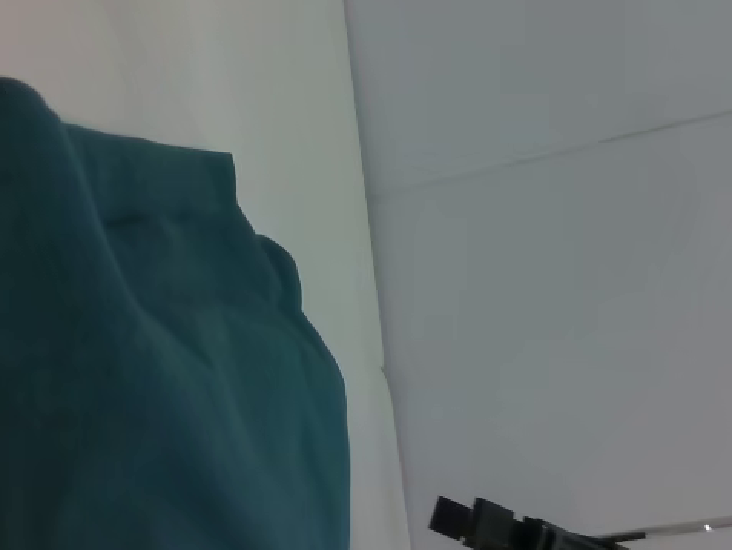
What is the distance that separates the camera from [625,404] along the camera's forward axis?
2.689 ft

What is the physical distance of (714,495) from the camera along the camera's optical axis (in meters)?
0.776

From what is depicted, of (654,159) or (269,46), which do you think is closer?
(269,46)

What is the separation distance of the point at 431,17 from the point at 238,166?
0.542m

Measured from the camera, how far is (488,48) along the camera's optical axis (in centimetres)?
99.3

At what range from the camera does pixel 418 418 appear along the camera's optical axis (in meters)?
0.864

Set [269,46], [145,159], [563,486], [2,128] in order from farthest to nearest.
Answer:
[563,486], [269,46], [145,159], [2,128]

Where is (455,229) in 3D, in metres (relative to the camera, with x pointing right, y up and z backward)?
(0.088, 0.045, -0.927)

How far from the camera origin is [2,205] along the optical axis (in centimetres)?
26.8

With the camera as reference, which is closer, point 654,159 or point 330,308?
point 330,308

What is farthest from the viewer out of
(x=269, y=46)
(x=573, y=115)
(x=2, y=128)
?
(x=573, y=115)

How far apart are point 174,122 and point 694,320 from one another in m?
0.544

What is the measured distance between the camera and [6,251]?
10.49 inches

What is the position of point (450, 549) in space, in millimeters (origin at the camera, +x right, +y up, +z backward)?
(72, -235, -809)

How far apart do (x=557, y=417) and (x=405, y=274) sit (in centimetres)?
20.4

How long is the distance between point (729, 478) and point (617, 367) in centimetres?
12.5

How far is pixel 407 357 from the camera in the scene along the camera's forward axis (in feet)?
2.919

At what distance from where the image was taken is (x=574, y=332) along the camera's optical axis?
33.60 inches

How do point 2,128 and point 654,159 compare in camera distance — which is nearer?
point 2,128

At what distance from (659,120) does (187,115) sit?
22.54 inches

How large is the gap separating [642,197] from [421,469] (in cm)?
32.7

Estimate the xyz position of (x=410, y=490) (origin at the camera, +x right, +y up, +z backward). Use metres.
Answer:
(0.040, -0.193, -0.840)

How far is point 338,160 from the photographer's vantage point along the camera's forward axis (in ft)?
2.813
